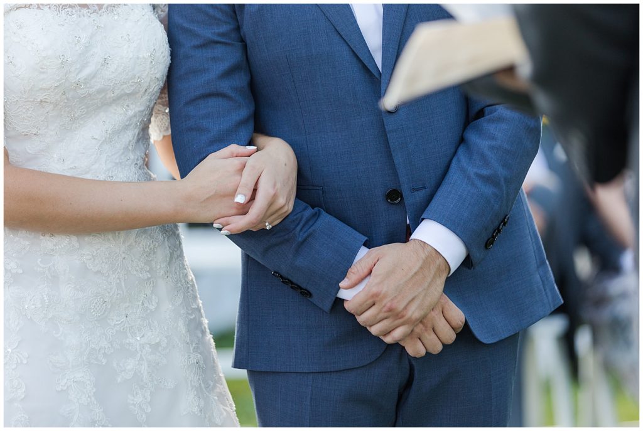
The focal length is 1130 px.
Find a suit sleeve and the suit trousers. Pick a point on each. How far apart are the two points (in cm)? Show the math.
Suit sleeve: pixel (232, 122), depth ≈ 153.5 cm
Suit trousers: pixel (398, 388), depth ≈ 157.3 cm
Gap in the image plane ≈ 43.5 cm
Depth gap = 157.3 − 153.5 = 3.8 cm
Straight-line distance = √(gap in the image plane² + depth gap²) = √(43.5² + 3.8²) = 43.7 cm
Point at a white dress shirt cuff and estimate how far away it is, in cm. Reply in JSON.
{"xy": [442, 242], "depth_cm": 151.0}
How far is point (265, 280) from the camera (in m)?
1.598
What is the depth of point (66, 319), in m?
1.513
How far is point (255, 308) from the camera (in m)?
1.602
